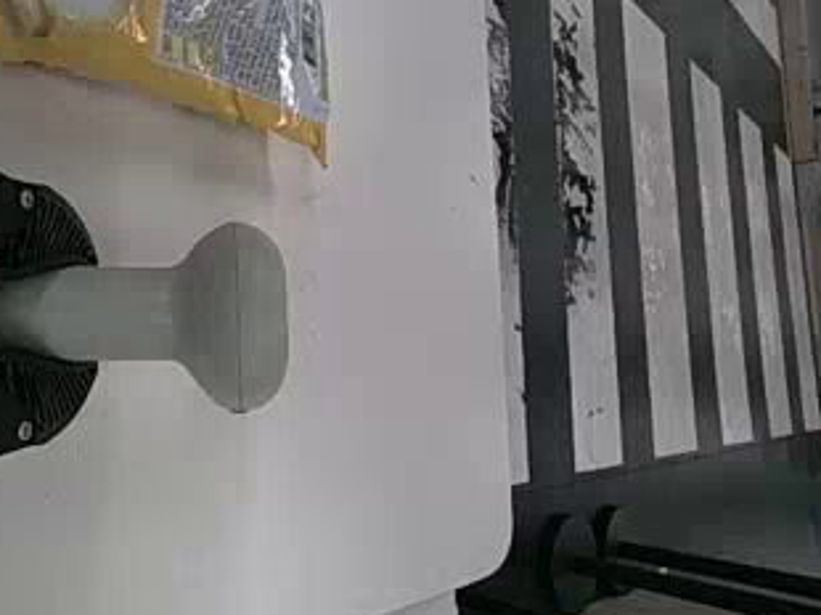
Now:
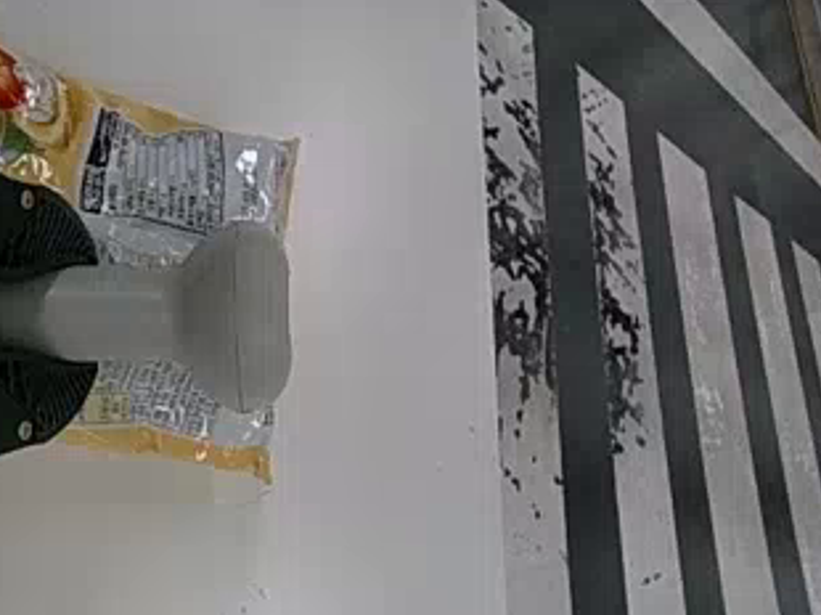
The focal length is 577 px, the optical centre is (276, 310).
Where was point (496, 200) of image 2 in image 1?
hidden
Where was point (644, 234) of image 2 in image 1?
[603, 100]
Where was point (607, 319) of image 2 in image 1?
[566, 180]
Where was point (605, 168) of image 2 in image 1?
[569, 28]
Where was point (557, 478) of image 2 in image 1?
[517, 325]
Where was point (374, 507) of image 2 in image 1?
[397, 224]
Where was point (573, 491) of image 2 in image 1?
[530, 337]
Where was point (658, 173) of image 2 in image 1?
[620, 36]
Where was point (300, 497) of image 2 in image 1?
[338, 202]
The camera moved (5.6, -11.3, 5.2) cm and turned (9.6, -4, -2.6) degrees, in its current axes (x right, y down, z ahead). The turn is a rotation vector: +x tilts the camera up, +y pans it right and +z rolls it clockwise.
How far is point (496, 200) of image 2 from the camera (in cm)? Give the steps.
In image 1: hidden, so can't triangulate
Depth ≈ 189.2 cm
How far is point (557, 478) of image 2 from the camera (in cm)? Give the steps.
In image 1: (517, 325)
Lens distortion: small
Corrected for the turn = (517, 325) rotated by (-9.6, 4, 2.6) degrees = (568, 438)
Shift in y = 438 − 478 = -40 px
Pixels from centre = 438 − 310 = 128 px
Depth = (focal length × move down − pixels from centre × move ahead) / shift = (577 × (-11.3) − 128 × 5.2) / (-40) = (-6520.1 − 665.6) / (-40) = -7185.7 / (-40) = 179.6 cm
